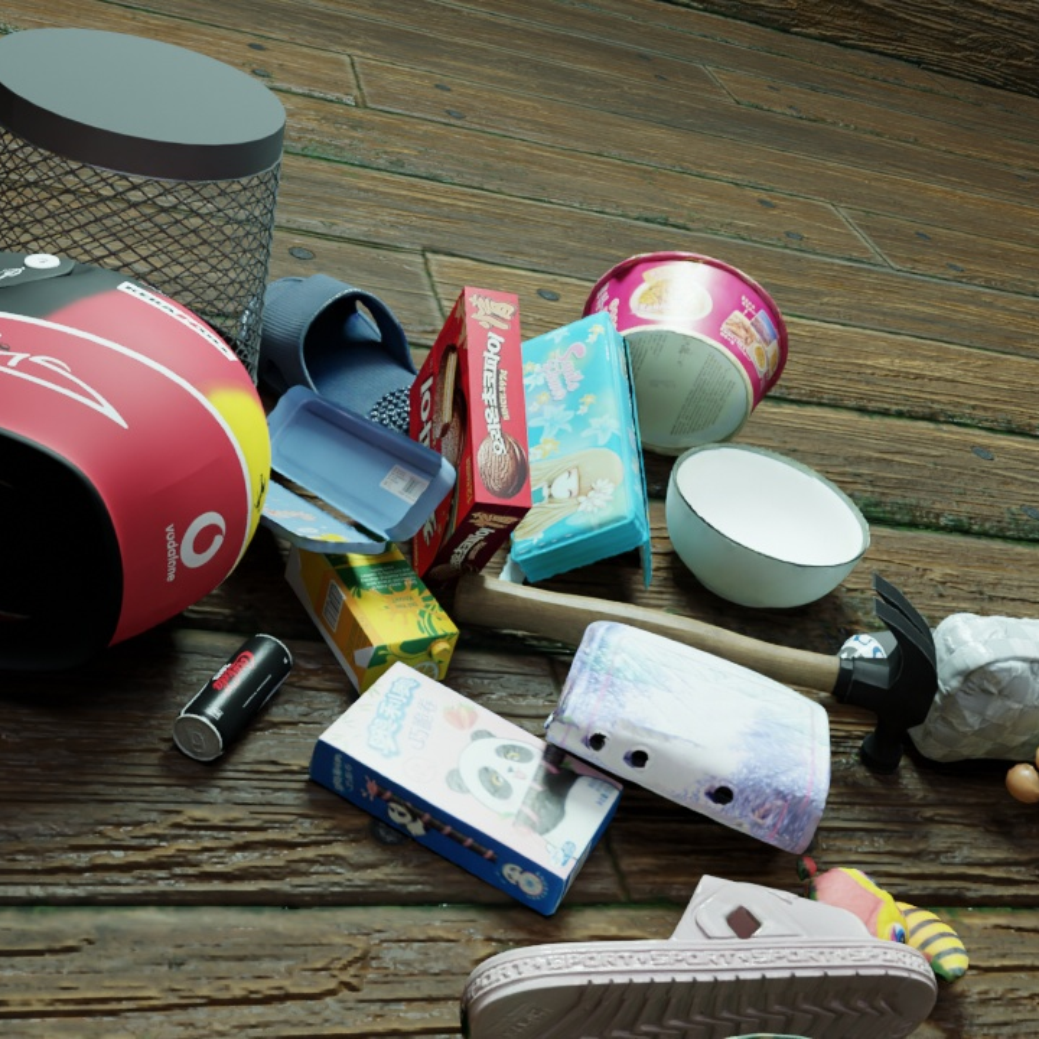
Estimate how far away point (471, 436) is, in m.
0.849
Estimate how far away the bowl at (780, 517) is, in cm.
99.0
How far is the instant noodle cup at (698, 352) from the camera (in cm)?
109.9
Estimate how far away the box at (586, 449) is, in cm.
99.0
